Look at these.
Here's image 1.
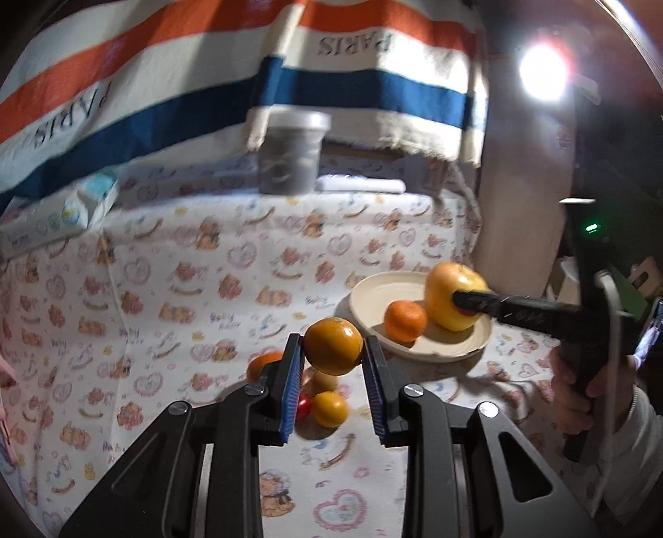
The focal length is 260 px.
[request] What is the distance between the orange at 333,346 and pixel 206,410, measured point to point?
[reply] My estimate is 5.9 cm.
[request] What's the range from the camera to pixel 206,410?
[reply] The depth is 7.1 cm.
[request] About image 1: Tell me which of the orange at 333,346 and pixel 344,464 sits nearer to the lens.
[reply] The orange at 333,346 is closer.
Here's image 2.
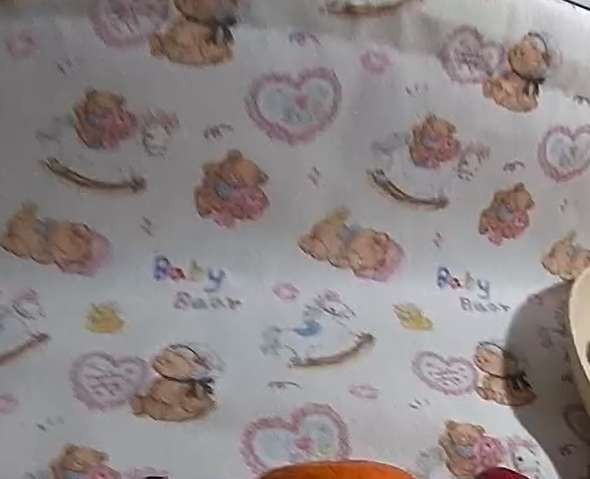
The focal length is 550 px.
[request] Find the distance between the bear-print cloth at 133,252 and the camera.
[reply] Somewhere near 22.9 cm.
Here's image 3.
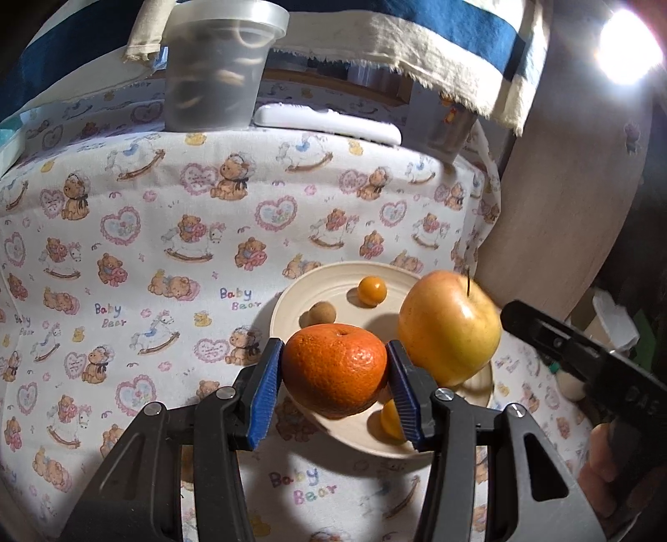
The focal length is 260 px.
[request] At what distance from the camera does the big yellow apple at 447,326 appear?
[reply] 15.5 cm, roughly.
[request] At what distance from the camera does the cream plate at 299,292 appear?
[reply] Estimated at 22.3 cm.
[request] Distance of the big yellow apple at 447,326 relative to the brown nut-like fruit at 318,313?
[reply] Somewhere around 10.2 cm.
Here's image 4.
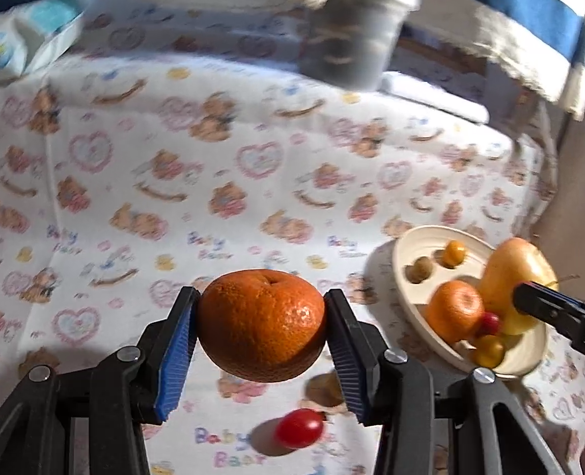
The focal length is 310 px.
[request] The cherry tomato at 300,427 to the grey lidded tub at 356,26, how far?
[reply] Close to 27.5 cm.
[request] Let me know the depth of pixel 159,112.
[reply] About 19.2 cm from the camera.
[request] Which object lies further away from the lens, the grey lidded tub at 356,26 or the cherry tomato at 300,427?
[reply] Looks like the grey lidded tub.
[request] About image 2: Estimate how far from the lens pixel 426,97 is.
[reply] It's 21.6 cm away.
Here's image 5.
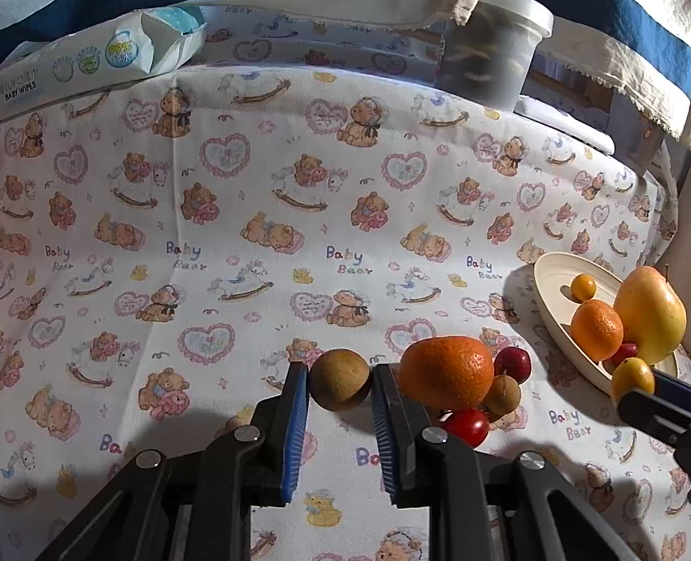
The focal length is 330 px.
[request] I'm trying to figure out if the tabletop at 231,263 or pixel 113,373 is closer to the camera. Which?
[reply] Pixel 113,373 is the nearer one.
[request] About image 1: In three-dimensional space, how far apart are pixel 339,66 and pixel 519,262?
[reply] ~46.8 cm
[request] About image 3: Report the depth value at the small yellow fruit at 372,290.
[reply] That's 24.1 cm.
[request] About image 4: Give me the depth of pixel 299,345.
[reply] 9.9 cm.
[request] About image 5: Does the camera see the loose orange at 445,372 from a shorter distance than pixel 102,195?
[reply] Yes.
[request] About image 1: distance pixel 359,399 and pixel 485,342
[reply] The distance is about 15.9 cm.
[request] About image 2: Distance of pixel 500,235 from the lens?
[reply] I'd estimate 26.3 cm.
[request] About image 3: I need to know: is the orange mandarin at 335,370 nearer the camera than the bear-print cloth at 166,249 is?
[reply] Yes.
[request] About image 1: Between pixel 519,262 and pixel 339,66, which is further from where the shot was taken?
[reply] Pixel 519,262, I'd say.
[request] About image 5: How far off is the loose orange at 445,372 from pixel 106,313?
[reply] Looks like 22.1 cm.
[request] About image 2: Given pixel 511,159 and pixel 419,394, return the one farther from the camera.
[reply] My answer is pixel 511,159.
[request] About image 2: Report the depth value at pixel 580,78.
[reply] Roughly 21.9 cm.
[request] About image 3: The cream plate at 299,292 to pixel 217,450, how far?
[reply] Around 17.5 cm.
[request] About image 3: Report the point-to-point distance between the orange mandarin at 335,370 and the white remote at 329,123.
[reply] approx 19.7 cm
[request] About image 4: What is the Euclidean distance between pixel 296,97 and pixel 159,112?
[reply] They're about 10.1 cm apart.
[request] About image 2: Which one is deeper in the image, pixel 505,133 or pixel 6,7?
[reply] Farther: pixel 505,133
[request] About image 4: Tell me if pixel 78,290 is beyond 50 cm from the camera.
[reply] No.
